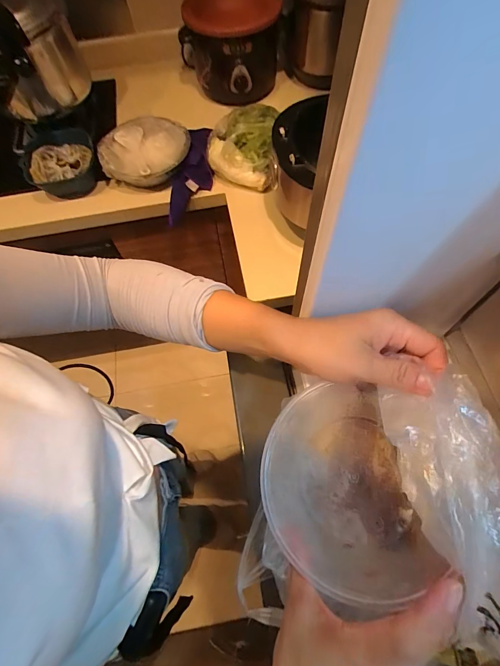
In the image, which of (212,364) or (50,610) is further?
(212,364)

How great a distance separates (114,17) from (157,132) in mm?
797

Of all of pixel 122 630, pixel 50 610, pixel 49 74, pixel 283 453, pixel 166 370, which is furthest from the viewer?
pixel 166 370

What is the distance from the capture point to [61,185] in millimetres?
747

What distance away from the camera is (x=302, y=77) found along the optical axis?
932mm

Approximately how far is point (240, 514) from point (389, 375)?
1.217 meters

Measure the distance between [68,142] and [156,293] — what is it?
0.703m

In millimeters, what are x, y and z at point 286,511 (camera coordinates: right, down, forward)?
(27, 132, 251)

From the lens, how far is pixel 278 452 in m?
0.270

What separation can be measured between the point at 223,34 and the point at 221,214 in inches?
15.27

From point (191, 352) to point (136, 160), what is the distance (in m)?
0.909

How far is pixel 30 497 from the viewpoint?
0.211 m

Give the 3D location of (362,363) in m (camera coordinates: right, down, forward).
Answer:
(0.076, 0.021, 0.228)

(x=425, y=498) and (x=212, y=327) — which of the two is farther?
(x=212, y=327)

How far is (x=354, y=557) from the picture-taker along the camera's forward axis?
0.857ft

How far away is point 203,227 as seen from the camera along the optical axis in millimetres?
932

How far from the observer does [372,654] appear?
0.179 m

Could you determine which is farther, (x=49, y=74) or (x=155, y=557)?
(x=49, y=74)

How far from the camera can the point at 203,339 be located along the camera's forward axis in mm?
309

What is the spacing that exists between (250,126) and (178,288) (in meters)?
0.619

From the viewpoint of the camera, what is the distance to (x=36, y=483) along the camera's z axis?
0.216m

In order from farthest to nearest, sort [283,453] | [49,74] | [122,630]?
[49,74], [122,630], [283,453]

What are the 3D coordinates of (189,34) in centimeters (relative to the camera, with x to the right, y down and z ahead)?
(-14.6, -72.3, 81.9)
